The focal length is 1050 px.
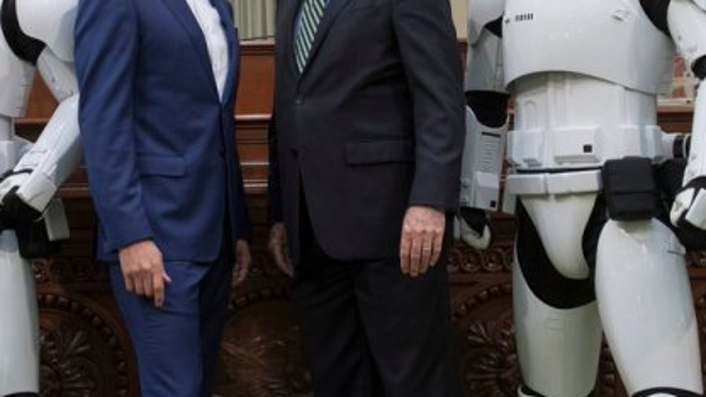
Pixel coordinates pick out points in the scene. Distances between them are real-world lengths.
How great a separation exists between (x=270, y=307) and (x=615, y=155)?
1203 millimetres

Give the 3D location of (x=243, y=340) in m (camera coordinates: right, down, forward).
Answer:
(-0.32, 0.42, 3.13)

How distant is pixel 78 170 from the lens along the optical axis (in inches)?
120

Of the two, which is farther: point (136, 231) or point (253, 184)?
point (253, 184)

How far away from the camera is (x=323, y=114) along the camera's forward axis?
2.34 meters

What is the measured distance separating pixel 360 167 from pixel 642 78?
2.23 ft

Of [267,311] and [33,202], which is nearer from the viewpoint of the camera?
[33,202]

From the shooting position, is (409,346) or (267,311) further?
(267,311)

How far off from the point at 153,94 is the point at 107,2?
0.23 meters

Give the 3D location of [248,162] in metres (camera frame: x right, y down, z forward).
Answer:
(-0.32, -0.11, 3.16)

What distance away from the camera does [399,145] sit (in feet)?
7.74

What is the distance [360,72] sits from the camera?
2.35 metres

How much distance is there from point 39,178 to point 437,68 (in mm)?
912

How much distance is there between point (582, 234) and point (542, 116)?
0.95 feet

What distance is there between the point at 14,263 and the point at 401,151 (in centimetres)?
91

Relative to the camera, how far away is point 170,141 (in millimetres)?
2314

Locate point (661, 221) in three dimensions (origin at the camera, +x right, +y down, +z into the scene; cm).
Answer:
(68, 5, 236)

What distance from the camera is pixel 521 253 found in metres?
2.55

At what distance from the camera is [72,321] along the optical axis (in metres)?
3.09

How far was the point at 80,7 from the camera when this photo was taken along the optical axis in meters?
2.33

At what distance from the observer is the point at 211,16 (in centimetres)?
248
